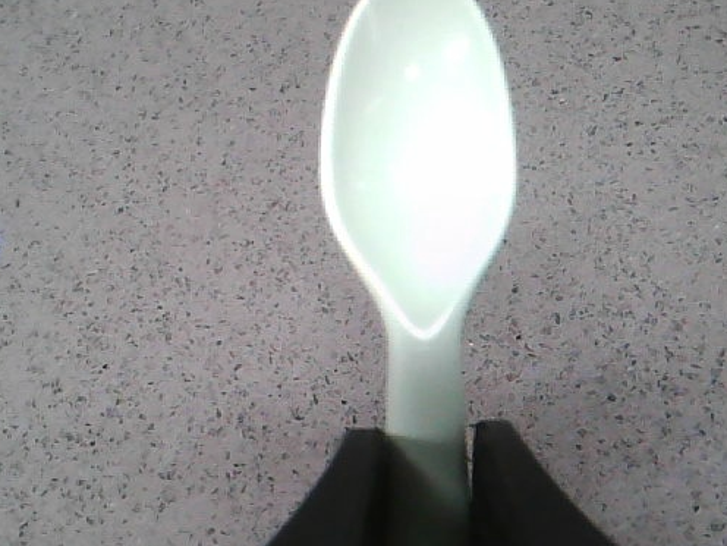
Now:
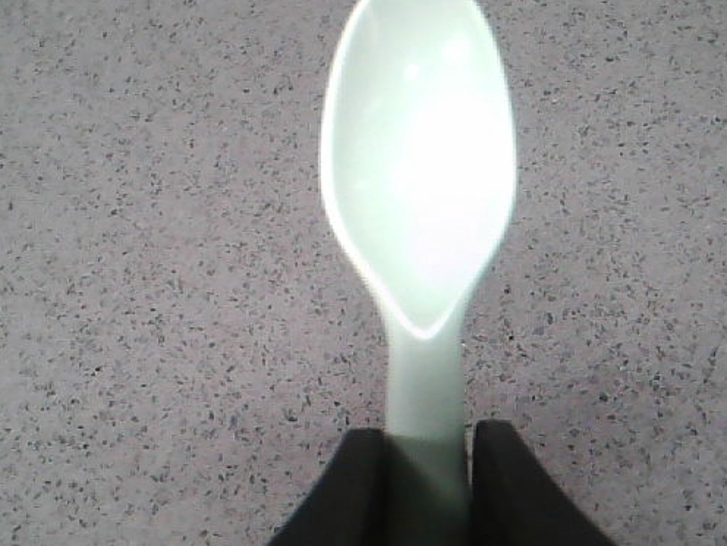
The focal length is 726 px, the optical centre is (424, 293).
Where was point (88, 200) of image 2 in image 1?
[95, 197]
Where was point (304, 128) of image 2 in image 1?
[310, 126]
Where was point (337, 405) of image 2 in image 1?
[345, 404]
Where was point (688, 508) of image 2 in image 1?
[696, 509]
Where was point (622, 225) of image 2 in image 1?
[630, 225]
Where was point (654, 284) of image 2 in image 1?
[662, 284]
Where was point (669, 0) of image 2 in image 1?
[676, 0]
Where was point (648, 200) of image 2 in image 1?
[656, 200]
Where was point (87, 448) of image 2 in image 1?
[94, 445]
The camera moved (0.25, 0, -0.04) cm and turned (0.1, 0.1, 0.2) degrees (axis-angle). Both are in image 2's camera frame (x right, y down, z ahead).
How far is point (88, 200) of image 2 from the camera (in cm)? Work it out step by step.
Same point in image 1: (95, 197)
Lens distortion: small
Corrected for the turn = (95, 197) rotated by (-0.1, -0.1, -0.2) degrees = (93, 199)
Shift in x = 93 - 88 = 5 px, too small to triangulate
Estimated depth ≈ 32.4 cm
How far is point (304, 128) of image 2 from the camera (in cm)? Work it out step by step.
Same point in image 1: (310, 126)
Lens distortion: small
Corrected for the turn = (310, 126) rotated by (-0.1, -0.1, -0.2) degrees = (308, 128)
Shift in x = 308 - 304 = 4 px, too small to triangulate
Estimated depth ≈ 32.7 cm
